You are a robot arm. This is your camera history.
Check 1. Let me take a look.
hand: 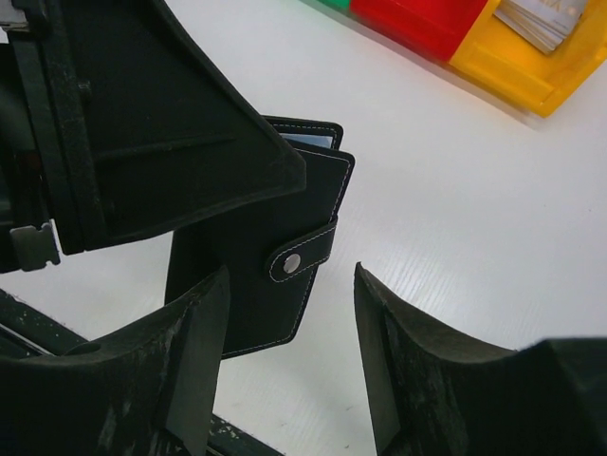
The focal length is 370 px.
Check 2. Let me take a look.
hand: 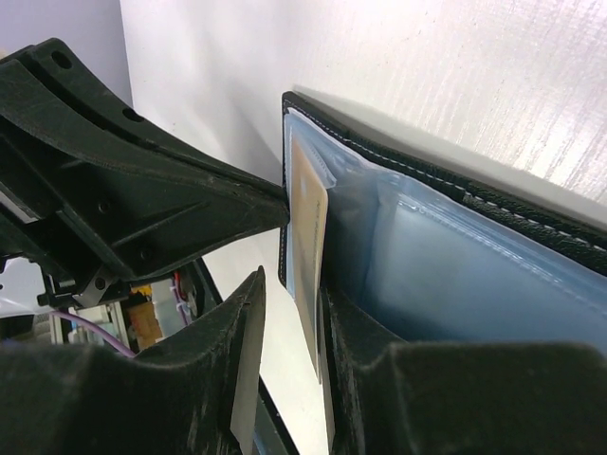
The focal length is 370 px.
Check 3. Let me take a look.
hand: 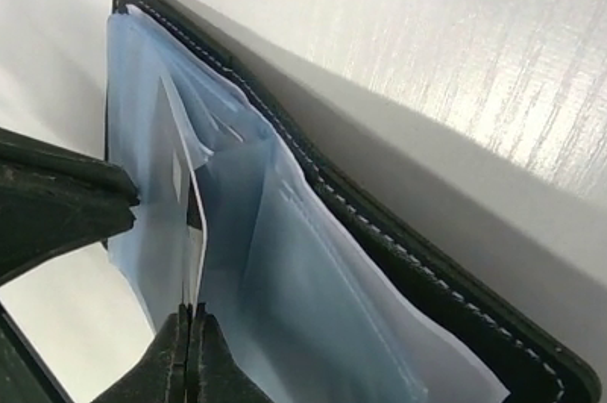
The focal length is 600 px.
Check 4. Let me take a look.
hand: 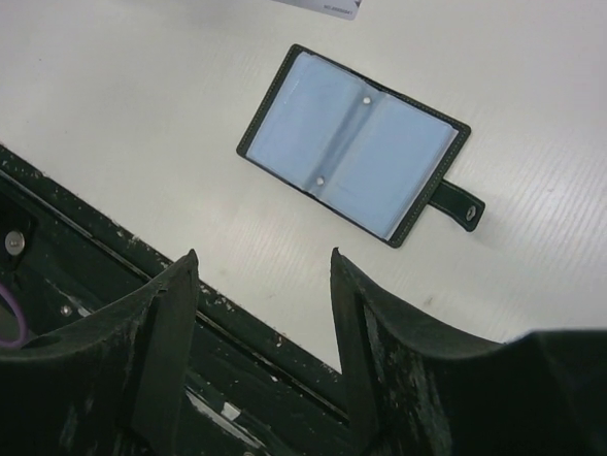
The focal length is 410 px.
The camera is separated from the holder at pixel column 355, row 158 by 12.3 inches.
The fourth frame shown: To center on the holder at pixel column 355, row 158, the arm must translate right.
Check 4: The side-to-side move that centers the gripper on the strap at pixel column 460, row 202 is 5.3 inches right.
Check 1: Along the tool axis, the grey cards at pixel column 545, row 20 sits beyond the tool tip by 13.7 inches.
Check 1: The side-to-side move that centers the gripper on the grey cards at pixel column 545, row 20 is 10.6 inches right.
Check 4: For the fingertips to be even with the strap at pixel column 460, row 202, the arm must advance 4.2 inches.
